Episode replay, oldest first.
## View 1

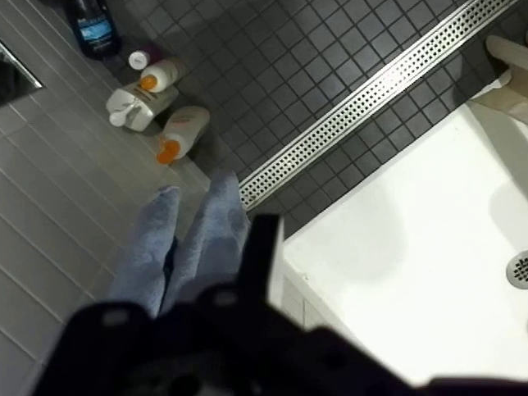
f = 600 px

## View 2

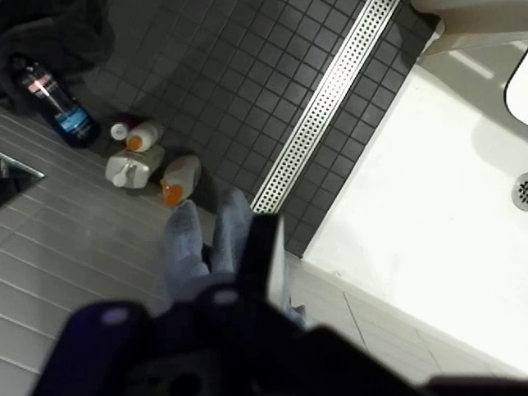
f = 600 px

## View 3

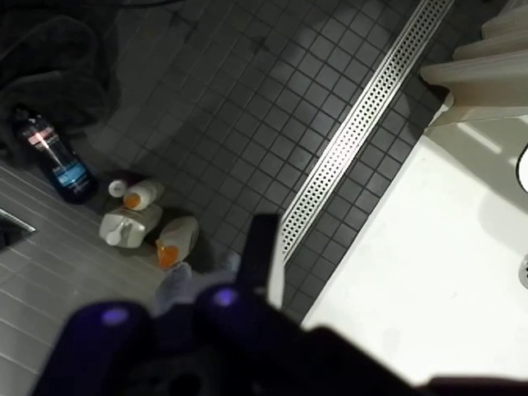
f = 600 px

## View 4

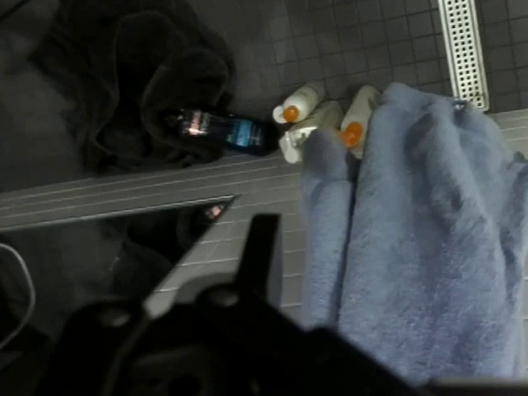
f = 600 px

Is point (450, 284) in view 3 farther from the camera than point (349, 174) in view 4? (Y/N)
Y.

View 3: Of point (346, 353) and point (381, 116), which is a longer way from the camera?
Point (381, 116).

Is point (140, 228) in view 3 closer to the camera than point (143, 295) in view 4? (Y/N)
Y.

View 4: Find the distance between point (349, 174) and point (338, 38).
About 0.76 m.

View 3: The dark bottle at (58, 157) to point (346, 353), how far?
About 1.43 m.

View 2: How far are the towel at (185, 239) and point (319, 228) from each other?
About 0.82 m.

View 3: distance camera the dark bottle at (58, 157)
About 1.43 m.

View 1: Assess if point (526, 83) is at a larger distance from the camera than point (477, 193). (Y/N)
N.

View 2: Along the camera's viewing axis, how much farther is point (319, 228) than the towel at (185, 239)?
About 0.78 m.

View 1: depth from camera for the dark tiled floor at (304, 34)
About 1.37 m.

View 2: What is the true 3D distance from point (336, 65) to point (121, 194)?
About 0.61 m.

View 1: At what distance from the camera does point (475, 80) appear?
About 1.37 m.

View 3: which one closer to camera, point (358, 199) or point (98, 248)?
Point (98, 248).

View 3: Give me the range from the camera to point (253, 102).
About 1.49 m.

